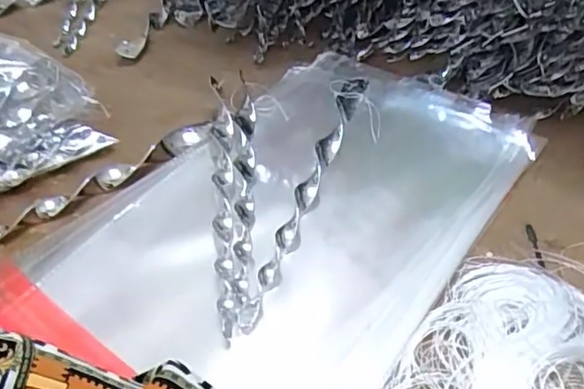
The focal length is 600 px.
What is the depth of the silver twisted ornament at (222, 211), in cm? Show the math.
Edge pixels: (219, 81), (228, 346)
Physical size ≈ 20.7 cm
Size in the image = √((228 - 219)² + (346 - 81)²) = 265 px
Distance = focal length × physical size / size in the image = 600 × 20.7 / 265 = 46.9 cm
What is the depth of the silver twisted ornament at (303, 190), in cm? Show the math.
Edge pixels: (358, 79), (244, 333)
Physical size ≈ 21.9 cm
Size in the image = √((358 - 244)² + (333 - 79)²) = 278 px
Distance = focal length × physical size / size in the image = 600 × 21.9 / 278 = 47.3 cm
